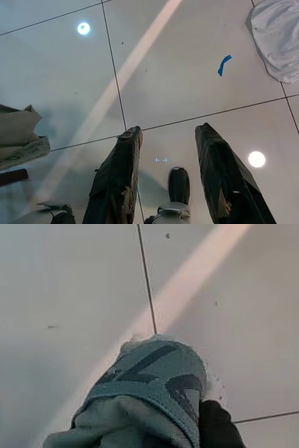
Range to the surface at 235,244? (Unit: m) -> roughly 0.792 metres
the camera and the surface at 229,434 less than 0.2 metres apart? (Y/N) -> Y
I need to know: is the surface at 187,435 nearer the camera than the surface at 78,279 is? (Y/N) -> Y
